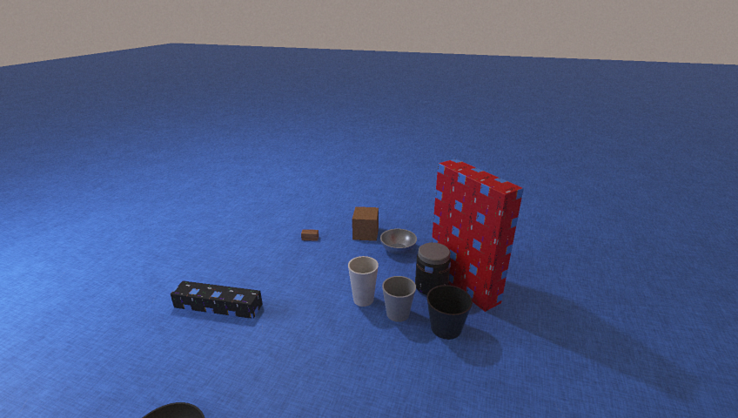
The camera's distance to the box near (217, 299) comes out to 86 cm.
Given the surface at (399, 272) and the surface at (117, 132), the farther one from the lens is the surface at (117, 132).
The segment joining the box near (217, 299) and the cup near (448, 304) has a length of 49 cm.
